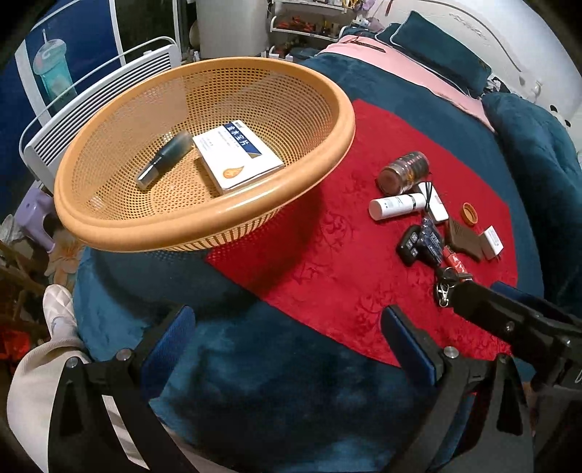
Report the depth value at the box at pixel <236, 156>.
Approximately 20.1 cm.
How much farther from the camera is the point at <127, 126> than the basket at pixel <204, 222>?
Approximately 9.7 cm.
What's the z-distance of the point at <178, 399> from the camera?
Approximately 14.1 cm.
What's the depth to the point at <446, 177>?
Approximately 31.7 cm.
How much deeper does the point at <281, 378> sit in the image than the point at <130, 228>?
Approximately 7.4 cm.
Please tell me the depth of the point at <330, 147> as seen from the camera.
Approximately 11.8 cm.
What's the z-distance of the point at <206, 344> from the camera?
Approximately 16.0 cm.
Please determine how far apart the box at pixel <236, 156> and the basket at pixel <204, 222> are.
Approximately 13.5 cm.
